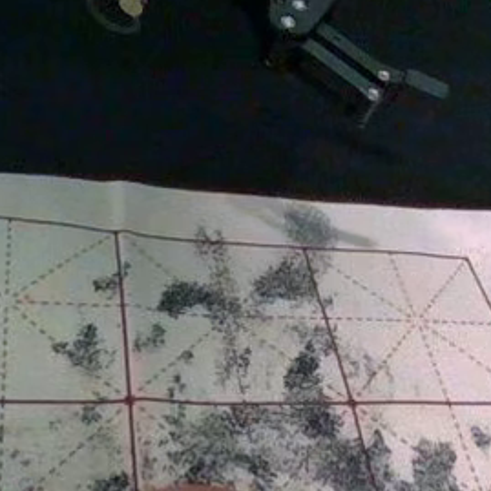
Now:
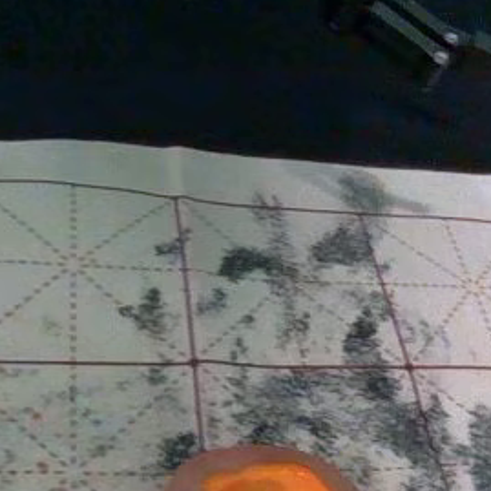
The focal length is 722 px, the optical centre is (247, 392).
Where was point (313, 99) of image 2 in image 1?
[258, 134]
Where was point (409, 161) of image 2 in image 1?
[354, 196]
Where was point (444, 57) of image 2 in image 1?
[376, 94]
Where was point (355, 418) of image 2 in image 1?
[295, 456]
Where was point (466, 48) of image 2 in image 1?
[398, 85]
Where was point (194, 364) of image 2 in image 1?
[130, 401]
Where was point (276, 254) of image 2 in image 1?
[218, 289]
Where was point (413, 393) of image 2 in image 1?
[355, 429]
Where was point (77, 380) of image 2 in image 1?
[6, 419]
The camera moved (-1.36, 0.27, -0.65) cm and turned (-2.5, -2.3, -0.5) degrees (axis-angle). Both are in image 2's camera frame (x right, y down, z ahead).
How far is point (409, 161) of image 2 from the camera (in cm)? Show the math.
In image 1: (354, 196)
Lens distortion: small
With the camera's turn undone = (354, 196) rotated by (2.5, 2.3, 0.5) degrees = (387, 161)
Parallax in x = 387 − 409 = -22 px
Pixels from centre = 387 − 247 = 140 px
Depth = (focal length × move right − pixels from centre × move ahead) ÷ parallax = (722 × (-1.36) − 140 × (-0.65)) ÷ (-22) = (-981.92 − (-91)) ÷ (-22) = -890.92 ÷ (-22) = 40.5 cm
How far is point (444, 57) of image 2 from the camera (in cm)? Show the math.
In image 1: (376, 94)
Lens distortion: small
With the camera's turn undone = (376, 94) rotated by (2.5, 2.3, 0.5) degrees = (412, 55)
Parallax in x = 412 − 444 = -32 px
Pixels from centre = 412 − 247 = 165 px
Depth = (focal length × move right − pixels from centre × move ahead) ÷ parallax = (722 × (-1.36) − 165 × (-0.65)) ÷ (-32) = (-981.92 − (-107.25)) ÷ (-32) = -874.67 ÷ (-32) = 27.3 cm
